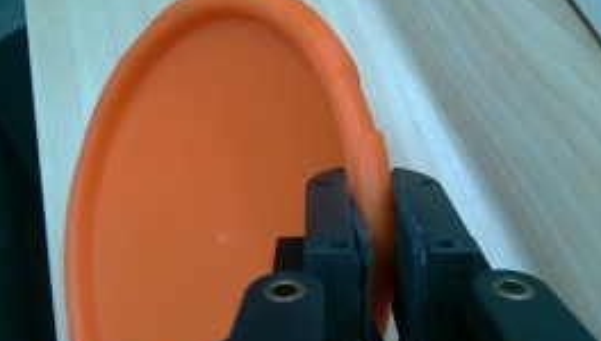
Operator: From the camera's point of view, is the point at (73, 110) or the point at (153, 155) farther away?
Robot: The point at (73, 110)
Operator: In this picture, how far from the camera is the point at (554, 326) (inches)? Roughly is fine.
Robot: 2 inches
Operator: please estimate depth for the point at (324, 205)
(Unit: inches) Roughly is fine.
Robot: 4 inches
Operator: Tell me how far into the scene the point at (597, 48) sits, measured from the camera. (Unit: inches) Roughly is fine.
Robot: 9 inches
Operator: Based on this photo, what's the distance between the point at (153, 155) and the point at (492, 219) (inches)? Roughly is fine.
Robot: 5 inches
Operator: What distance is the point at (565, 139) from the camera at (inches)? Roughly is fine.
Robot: 8 inches
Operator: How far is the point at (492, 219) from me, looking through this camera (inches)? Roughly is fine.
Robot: 8 inches
